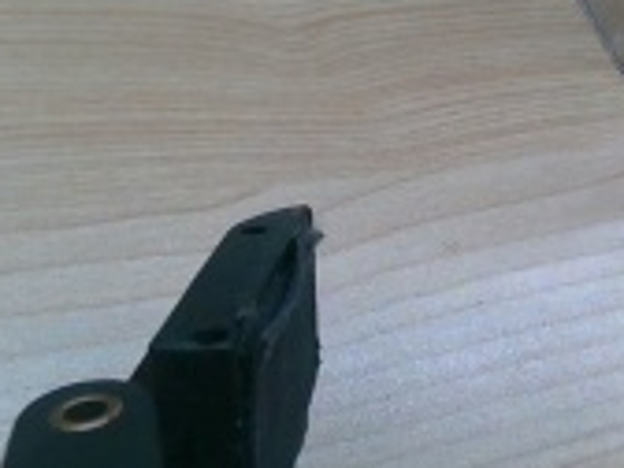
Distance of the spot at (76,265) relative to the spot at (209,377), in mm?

Around 92 mm, point to point.

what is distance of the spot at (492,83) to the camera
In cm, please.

It's about 19.8 cm away.

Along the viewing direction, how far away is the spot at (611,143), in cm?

Close to 19.1 cm.

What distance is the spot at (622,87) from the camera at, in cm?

20.3 cm, roughly.

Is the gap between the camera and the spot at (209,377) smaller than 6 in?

yes

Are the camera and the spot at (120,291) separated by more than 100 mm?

yes

